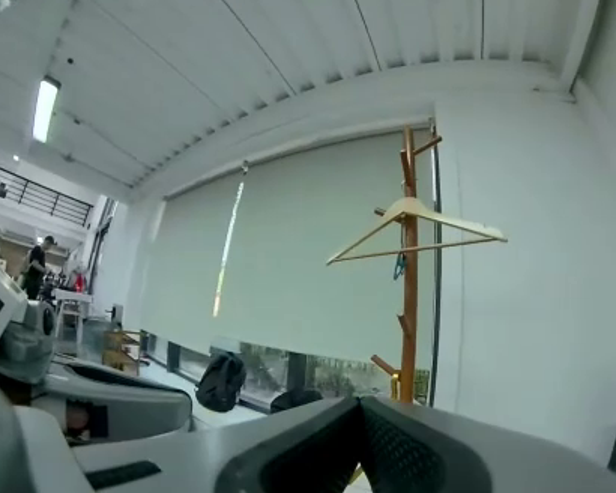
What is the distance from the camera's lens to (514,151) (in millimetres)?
902

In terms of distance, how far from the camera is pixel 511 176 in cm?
87.1

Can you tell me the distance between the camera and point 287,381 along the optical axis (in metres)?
1.413

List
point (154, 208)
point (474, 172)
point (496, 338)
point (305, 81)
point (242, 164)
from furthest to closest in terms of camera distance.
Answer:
point (154, 208) → point (242, 164) → point (305, 81) → point (474, 172) → point (496, 338)

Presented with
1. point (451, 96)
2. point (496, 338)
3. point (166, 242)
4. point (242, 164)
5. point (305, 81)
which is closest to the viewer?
point (496, 338)

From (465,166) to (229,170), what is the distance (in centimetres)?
223.2

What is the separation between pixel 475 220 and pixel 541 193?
399mm

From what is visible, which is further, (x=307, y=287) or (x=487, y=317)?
(x=307, y=287)

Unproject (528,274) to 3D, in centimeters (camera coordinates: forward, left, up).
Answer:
(69.6, -94.0, -8.1)

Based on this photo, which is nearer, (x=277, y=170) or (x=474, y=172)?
(x=474, y=172)

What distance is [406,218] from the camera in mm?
531

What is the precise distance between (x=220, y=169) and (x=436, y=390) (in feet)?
9.059

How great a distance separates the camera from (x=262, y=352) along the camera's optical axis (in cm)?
172.9

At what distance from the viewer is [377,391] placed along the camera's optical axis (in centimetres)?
124.4

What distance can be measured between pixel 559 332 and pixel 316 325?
1.319 m

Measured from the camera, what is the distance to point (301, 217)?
5.721ft

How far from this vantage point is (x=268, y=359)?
5.493 feet

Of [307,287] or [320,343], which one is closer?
[320,343]

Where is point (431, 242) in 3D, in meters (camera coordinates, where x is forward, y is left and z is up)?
(1.181, -0.701, 0.041)

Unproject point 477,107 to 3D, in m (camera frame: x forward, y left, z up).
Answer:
(1.103, -0.985, 0.930)

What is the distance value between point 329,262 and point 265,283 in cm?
117.5

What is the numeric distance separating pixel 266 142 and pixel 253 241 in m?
0.913

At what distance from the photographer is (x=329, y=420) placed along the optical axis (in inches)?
2.77
